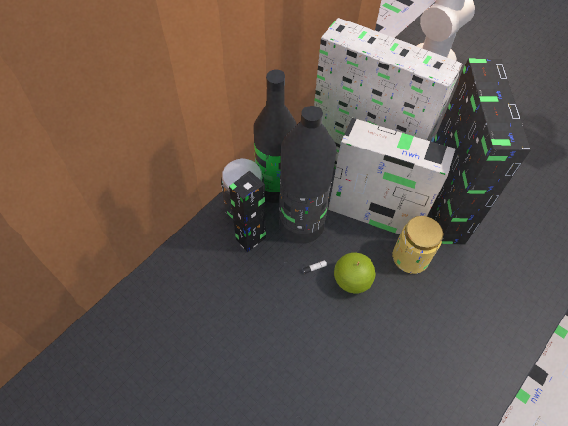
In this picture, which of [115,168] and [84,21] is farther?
[115,168]

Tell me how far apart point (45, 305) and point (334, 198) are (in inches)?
32.04

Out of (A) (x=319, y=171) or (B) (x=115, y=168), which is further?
(B) (x=115, y=168)

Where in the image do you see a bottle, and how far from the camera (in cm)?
(305, 178), 76.7 cm

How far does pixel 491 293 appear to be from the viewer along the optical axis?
0.903 metres

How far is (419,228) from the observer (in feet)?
2.795

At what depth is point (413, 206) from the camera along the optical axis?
2.877 feet

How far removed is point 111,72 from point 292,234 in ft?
1.607

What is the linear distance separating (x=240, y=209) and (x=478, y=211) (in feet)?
1.319

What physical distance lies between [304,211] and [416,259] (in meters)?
0.211

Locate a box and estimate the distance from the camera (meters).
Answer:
(248, 210), 0.819 meters

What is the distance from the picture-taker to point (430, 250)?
84.9cm

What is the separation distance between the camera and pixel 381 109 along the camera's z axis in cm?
84.8

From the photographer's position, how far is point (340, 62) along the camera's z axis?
0.816 m

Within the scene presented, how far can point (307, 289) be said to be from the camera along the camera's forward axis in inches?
35.34

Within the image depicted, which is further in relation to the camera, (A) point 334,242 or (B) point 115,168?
(B) point 115,168

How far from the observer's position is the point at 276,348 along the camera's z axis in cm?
84.0

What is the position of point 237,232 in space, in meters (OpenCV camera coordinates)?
(-0.087, 0.035, 0.909)

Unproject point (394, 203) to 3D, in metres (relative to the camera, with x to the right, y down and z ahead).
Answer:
(0.196, -0.017, 0.891)
